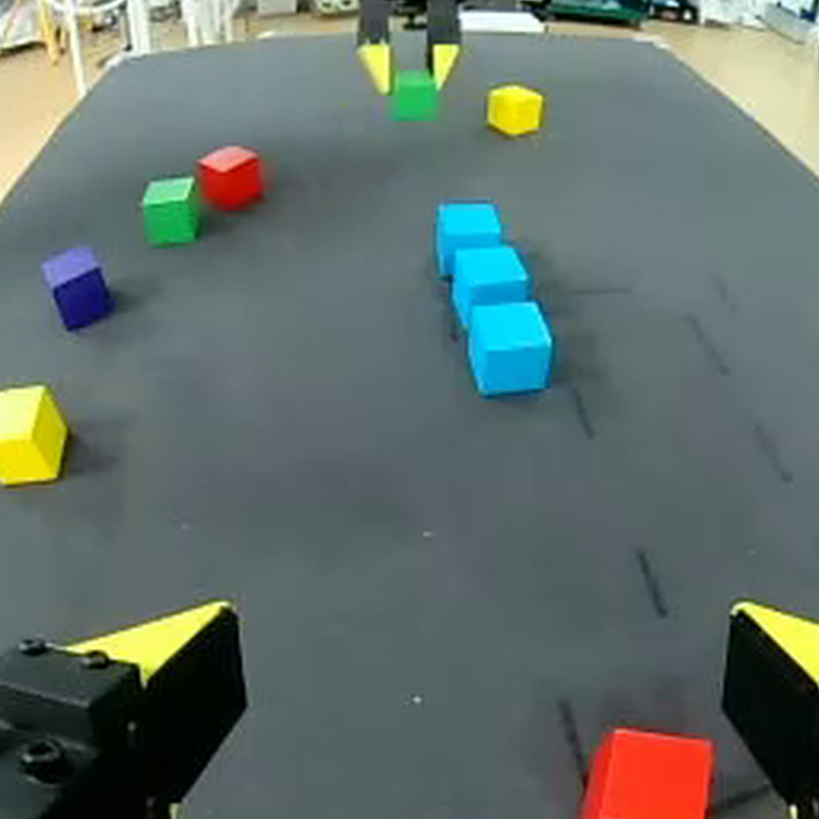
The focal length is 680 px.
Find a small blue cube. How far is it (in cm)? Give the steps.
Pixel: (505, 336)
Opposite edges: (511, 304), (511, 393)
Apparent span = 393 − 304 = 89 px
True span ≈ 4.0 cm
Distance from the camera = focal length × true span / apparent span = 680 × 4.0 / 89 = 30.6 cm
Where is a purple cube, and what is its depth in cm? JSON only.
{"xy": [81, 291], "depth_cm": 30.3}
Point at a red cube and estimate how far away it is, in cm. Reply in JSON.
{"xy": [648, 782], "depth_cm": 16.0}
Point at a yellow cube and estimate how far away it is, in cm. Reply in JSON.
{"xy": [23, 431], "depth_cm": 22.1}
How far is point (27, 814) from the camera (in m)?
0.04
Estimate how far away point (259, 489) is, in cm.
25.5
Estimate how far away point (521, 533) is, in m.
0.25
